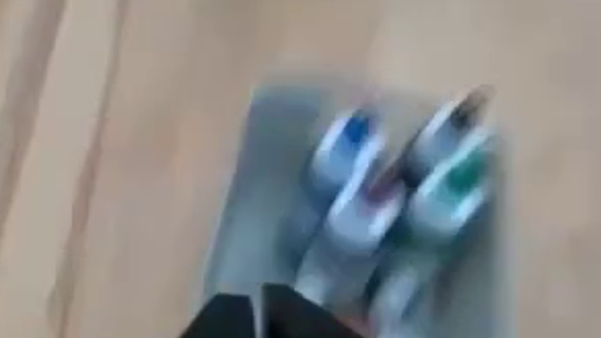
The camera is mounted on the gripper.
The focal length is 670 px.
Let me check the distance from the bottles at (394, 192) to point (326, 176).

Roughly 34 millimetres

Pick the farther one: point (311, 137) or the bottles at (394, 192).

Point (311, 137)

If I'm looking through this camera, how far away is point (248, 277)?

Roughly 383 millimetres

